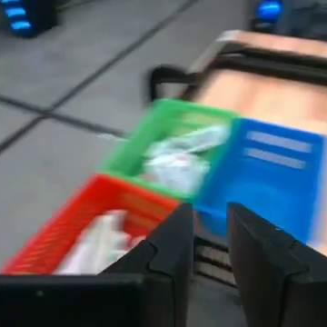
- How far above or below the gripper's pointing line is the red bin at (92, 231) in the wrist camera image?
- 0.109m down relative to the gripper axis.
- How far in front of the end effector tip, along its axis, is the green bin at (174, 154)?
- Looks like 0.265m.
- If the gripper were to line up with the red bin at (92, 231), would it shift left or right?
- Left for the red bin at (92, 231).
